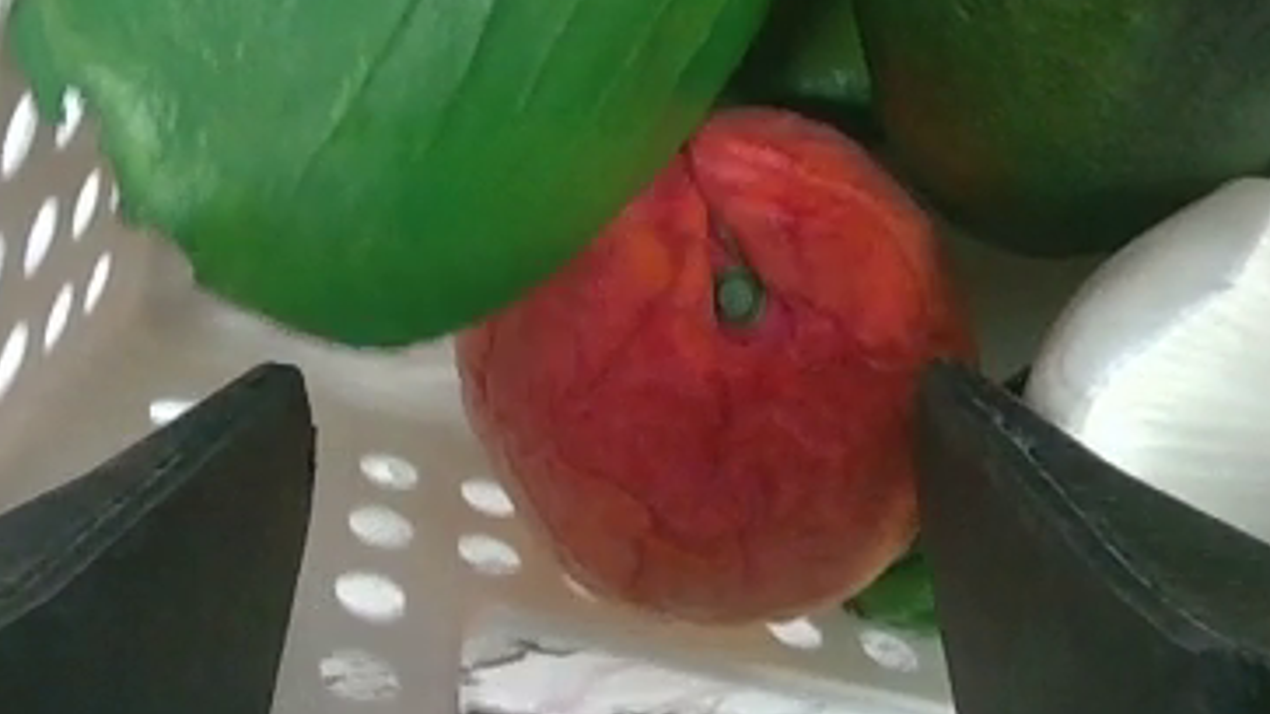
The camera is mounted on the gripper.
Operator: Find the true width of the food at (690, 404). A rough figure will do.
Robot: 0.05 meters
